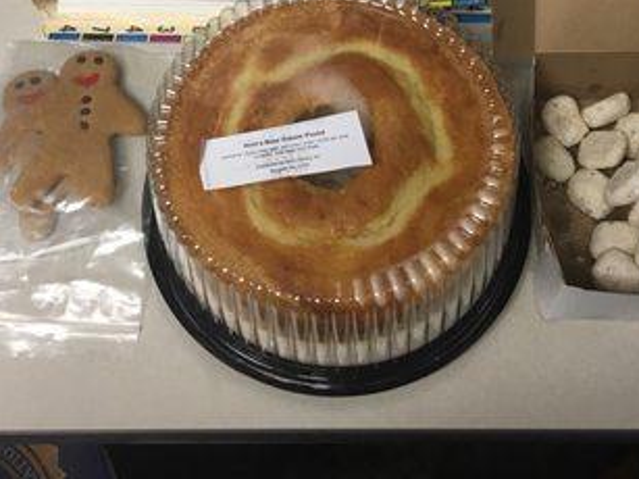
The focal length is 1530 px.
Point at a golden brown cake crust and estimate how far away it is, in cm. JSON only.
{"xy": [379, 200], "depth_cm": 92.2}
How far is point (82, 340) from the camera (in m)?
0.985
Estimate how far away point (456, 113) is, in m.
0.952
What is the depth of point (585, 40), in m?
1.005
